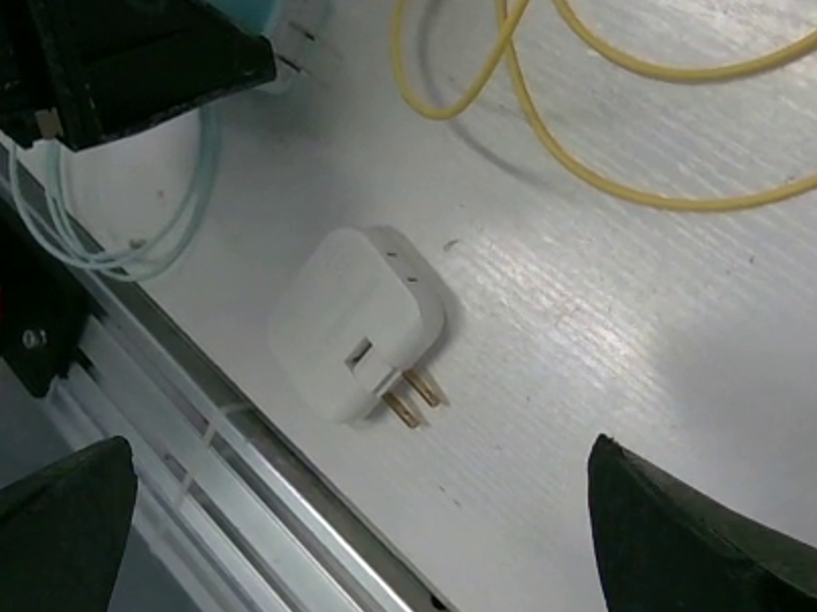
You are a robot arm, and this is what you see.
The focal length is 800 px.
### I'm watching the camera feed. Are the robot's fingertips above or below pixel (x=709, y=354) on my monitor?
below

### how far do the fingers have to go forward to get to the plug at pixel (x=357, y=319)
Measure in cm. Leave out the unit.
11.7

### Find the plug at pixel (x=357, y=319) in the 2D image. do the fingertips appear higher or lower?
lower

